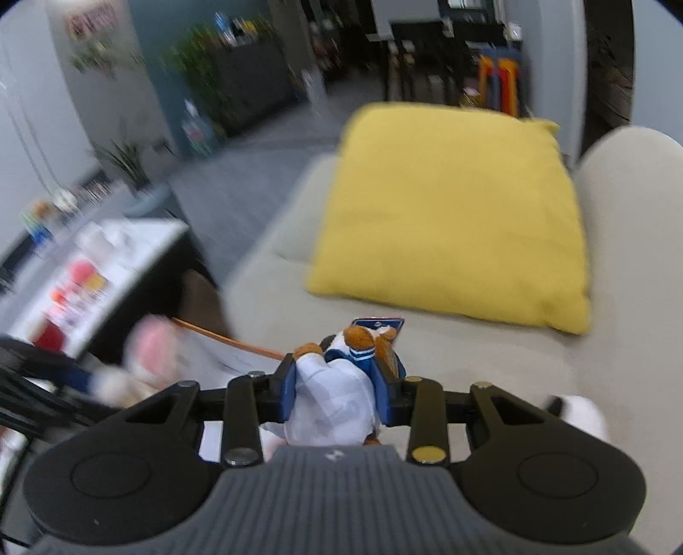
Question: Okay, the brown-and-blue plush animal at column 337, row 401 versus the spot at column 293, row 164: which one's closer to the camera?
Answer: the brown-and-blue plush animal at column 337, row 401

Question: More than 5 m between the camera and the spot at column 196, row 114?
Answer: no

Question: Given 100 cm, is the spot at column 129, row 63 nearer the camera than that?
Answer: no

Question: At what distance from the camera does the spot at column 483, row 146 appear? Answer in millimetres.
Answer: about 442 mm

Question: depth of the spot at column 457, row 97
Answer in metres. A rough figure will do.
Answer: about 2.39 m

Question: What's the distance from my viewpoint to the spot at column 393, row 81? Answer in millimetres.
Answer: about 2709 mm

